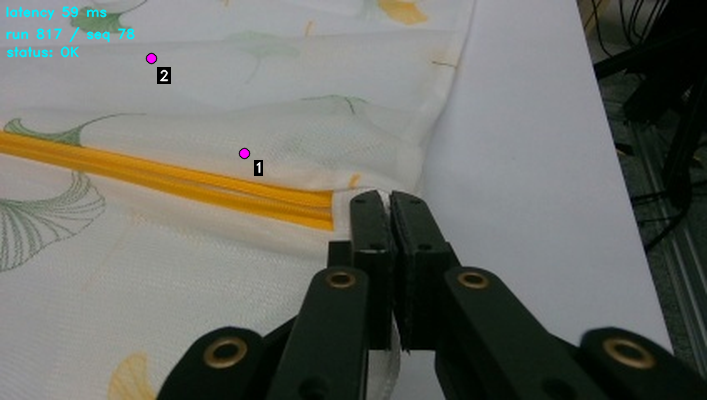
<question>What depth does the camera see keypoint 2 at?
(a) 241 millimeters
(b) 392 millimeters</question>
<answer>a</answer>
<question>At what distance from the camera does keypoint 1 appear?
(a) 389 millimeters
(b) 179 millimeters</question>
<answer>b</answer>
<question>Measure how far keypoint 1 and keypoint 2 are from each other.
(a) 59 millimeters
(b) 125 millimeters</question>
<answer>b</answer>
